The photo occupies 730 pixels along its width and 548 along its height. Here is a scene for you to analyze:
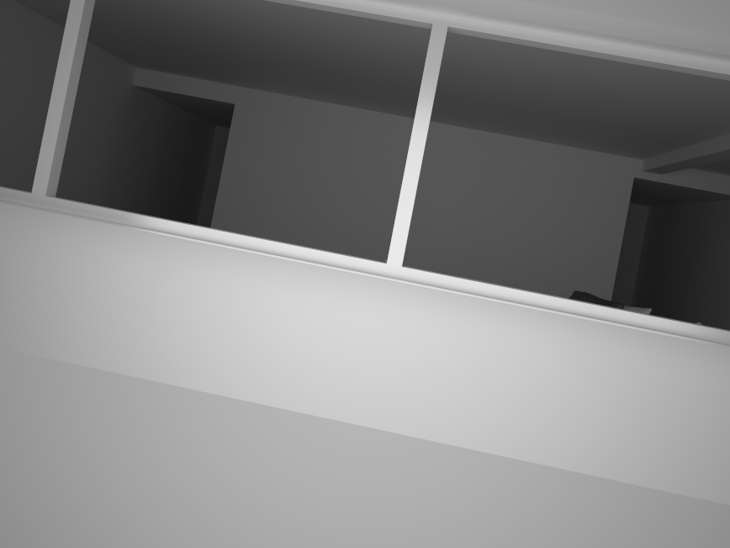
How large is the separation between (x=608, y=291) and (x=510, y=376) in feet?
18.6

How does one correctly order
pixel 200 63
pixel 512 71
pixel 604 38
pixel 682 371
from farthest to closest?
1. pixel 200 63
2. pixel 512 71
3. pixel 682 371
4. pixel 604 38

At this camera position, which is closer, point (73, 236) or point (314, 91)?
point (73, 236)

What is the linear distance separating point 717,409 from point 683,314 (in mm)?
7132

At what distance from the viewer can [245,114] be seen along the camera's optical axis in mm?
9557

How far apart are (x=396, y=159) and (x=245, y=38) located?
3.41 meters

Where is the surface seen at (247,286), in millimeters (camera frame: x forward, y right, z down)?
(4236, -666, 70)

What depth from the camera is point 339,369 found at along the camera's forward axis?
4223 millimetres

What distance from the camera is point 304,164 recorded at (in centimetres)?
954

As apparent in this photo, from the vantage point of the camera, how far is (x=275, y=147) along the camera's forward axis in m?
9.56

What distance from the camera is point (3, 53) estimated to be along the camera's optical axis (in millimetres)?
6738

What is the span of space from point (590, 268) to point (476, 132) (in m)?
2.24

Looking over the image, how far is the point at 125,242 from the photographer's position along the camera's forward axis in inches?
168

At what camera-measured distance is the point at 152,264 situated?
427cm

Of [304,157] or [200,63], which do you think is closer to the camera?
[200,63]

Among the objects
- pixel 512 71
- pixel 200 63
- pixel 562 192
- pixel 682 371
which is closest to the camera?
pixel 682 371

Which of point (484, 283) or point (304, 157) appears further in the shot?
point (304, 157)

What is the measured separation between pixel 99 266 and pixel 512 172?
6217 millimetres

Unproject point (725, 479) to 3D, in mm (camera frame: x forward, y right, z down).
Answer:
(4098, 1938, 1097)

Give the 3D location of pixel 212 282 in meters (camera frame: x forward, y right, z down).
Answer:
(4.25, -0.87, 0.05)

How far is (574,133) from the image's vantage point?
817 centimetres

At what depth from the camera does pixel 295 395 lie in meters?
4.25

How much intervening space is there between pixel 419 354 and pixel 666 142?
191 inches
